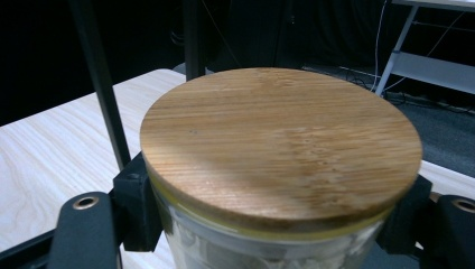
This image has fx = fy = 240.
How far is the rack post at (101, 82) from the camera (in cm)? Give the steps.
Real size ≈ 1.4 cm
Edge pixels: (93, 85), (111, 80)
Size in the image = sqrt((111 - 93)^2 + (85 - 80)^2) = 19 px
Depth = focal length * real size / size in the image = 240 * 1.4 / 19 = 17.7 cm
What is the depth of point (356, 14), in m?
1.736
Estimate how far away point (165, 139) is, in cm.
6.2
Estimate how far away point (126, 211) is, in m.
0.075
